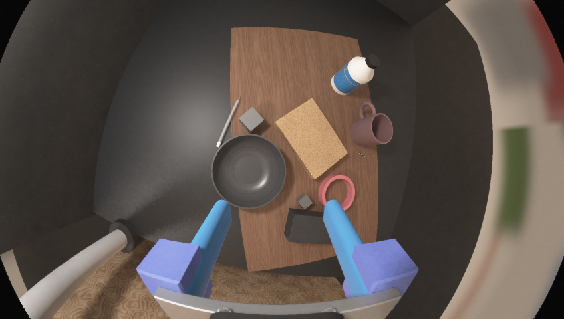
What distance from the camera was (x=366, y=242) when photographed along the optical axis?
0.47 meters

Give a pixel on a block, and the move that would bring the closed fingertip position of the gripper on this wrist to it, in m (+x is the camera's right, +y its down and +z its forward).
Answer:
(304, 201), offset (0.053, 0.055, 0.280)

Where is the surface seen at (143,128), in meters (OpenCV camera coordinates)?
(-0.335, -0.075, 0.359)

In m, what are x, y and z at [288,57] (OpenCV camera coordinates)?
(0.018, -0.262, 0.426)

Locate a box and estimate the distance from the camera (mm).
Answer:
(310, 138), 406 mm

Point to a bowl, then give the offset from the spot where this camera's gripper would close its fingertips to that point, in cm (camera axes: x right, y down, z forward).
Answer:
[248,171], offset (-7.1, -1.3, 27.8)

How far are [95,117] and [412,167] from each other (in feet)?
6.78

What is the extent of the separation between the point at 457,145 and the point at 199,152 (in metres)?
2.83

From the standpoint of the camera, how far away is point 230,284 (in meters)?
0.51

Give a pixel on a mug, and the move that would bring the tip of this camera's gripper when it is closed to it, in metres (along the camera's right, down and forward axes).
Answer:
(364, 128), offset (0.194, -0.110, 0.267)

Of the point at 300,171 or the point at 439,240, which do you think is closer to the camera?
the point at 300,171

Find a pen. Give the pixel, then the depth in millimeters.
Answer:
[228, 122], 392 millimeters

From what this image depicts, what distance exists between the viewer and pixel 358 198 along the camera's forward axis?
1.522ft

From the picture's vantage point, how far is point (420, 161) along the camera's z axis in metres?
1.48

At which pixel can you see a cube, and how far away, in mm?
(251,119), 373 mm

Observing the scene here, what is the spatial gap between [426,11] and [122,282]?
1.42 meters

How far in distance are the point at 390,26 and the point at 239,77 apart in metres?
0.63

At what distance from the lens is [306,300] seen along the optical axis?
51.3cm

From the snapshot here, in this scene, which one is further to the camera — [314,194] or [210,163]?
[314,194]

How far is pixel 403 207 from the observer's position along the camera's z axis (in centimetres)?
143.5

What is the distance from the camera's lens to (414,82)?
51.9 cm

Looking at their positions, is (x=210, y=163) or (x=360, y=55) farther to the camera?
(x=360, y=55)

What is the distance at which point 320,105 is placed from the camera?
442mm
